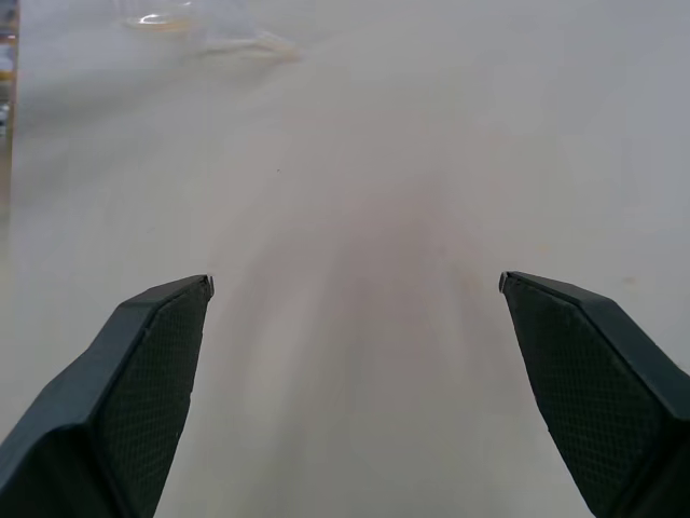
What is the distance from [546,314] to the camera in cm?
8.1

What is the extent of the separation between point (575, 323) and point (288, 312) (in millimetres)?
95

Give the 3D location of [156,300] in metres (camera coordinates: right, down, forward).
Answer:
(-0.032, 0.007, 0.074)

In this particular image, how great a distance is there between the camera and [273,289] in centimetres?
15.0

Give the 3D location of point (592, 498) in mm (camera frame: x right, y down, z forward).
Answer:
(40, 38, 67)

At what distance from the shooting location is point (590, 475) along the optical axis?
0.068 metres

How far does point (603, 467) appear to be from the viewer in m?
0.065

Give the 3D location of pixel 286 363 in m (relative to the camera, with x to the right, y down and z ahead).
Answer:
(-0.017, 0.034, 0.137)

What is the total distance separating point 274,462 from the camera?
4.41 inches

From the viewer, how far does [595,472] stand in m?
0.066

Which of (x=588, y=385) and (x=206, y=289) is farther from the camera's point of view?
(x=206, y=289)

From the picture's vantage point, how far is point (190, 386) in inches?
3.40

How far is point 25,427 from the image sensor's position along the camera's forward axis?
2.13 inches

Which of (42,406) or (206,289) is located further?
(206,289)

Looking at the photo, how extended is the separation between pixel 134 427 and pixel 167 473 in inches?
0.70

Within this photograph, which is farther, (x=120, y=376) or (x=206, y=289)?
(x=206, y=289)

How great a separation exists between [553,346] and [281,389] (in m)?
0.081

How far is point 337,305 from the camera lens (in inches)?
5.86
